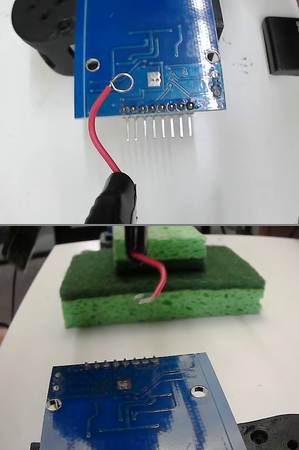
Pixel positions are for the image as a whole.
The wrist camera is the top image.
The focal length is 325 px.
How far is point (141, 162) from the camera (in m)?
0.253
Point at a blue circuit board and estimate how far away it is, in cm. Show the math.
Pixel: (140, 28)
Edges: (74, 70), (221, 70)
Span in the image = 221 - 74 = 147 px
True span ≈ 8.7 cm
Depth = focal length × true span / span in the image = 325 × 8.7 / 147 = 19.2 cm
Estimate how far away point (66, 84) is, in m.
0.268
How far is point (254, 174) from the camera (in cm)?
24.8
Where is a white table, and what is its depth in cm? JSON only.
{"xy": [234, 177], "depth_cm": 24.8}
